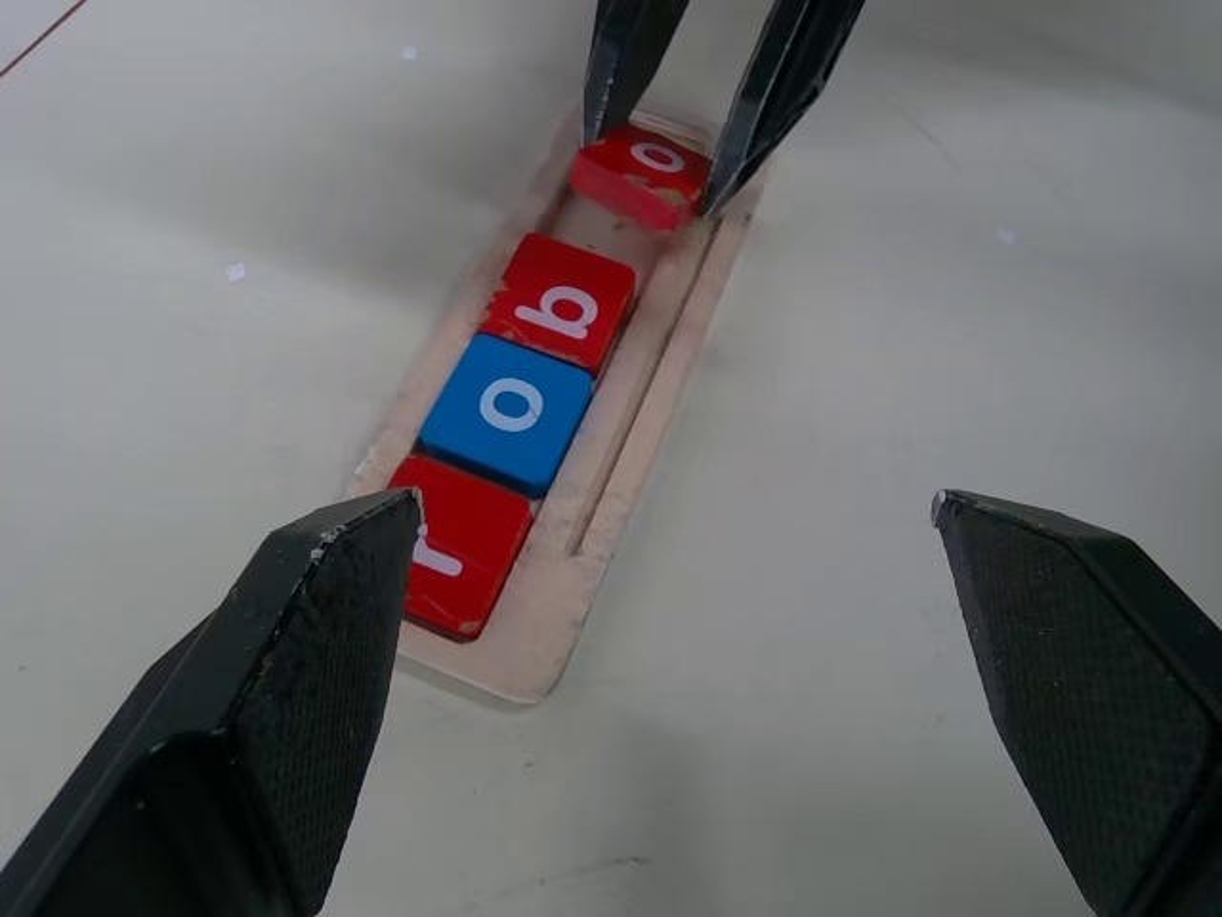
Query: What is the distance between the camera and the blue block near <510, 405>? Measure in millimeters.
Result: 169 mm
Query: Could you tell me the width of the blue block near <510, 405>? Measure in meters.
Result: 0.030 m
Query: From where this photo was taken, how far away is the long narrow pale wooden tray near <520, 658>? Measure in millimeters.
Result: 146 mm
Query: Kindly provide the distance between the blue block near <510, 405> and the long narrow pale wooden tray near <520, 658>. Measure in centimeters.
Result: 5.6 cm
